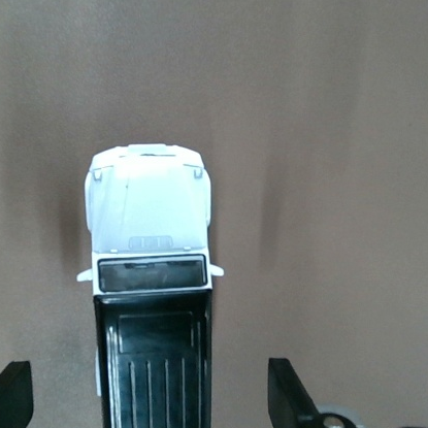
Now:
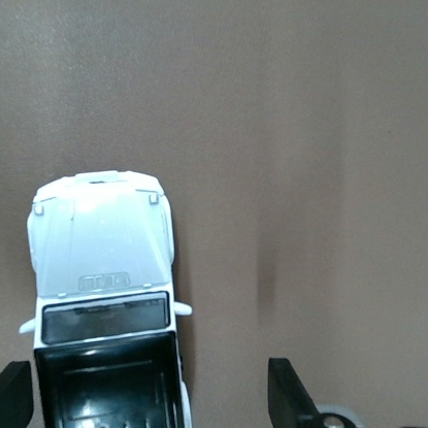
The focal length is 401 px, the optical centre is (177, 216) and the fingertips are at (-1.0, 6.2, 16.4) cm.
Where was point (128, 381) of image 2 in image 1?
[170, 327]
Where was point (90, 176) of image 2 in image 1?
[141, 148]
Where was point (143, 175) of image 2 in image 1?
[188, 151]
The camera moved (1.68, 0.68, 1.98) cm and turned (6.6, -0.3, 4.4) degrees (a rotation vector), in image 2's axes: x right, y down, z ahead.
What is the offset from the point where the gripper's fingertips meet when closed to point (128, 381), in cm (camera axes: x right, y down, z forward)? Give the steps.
In image 1: (170, 327)
Lens distortion: small
Corrected for the turn = (170, 327) rotated by (-6.6, 0.3, -4.4) degrees = (183, 379)
Shift in x = 183 − 128 = 55 px
Pixels from centre = 183 − 177 = 6 px
Depth = (focal length × move right − pixels from centre × move ahead) / shift = (401 × 1.68 − 6 × 1.98) / 55 = (673.68 − 11.88) / 55 = 661.8 / 55 = 12.0 cm
Right of the camera = (x − centre x) × depth / focal length = (128 − 177) × 12.0 / 401 = -1.5 cm
Down from the camera = (y − centre y) × depth / focal length = (381 − 216) × 12.0 / 401 = 4.9 cm
From the fingertips = (right, down, depth) − fingertips = (-1.5, 4.9, 12.0) − (-1.0, 6.2, 16.4) = (-0.5, -1.3, -4.4) cm
Between the fingers? maybe
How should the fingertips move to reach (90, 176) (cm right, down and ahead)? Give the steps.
In image 1: (141, 148)
Lens distortion: small
Corrected for the turn = (141, 148) rotated by (-6.6, 0.3, -4.4) degrees = (140, 198)
Shift in x = 140 − 90 = 50 px
Pixels from centre = 140 − 177 = -37 px
Depth = (focal length × move right − pixels from centre × move ahead) / shift = (401 × 1.68 − (-37) × 1.98) / 50 = (673.68 − (-73.26)) / 50 = 746.94 / 50 = 14.9 cm
Right of the camera = (x − centre x) × depth / focal length = (90 − 177) × 14.9 / 401 = -3.2 cm
Down from the camera = (y − centre y) × depth / focal length = (176 − 216) × 14.9 / 401 = -1.5 cm
From the fingertips = (right, down, depth) − fingertips = (-3.2, -1.5, 14.9) − (-1.0, 6.2, 16.4) = (-2.2, -7.7, -1.5) cm
Between the fingers? no
